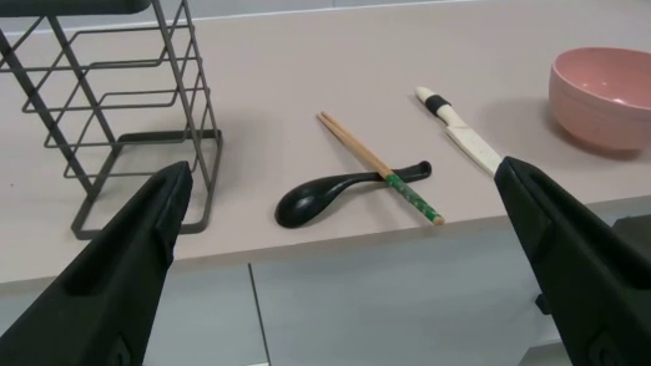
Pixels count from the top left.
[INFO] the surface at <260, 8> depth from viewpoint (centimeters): 78.7
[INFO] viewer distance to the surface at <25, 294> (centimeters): 33.5
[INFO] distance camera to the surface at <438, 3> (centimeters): 84.5
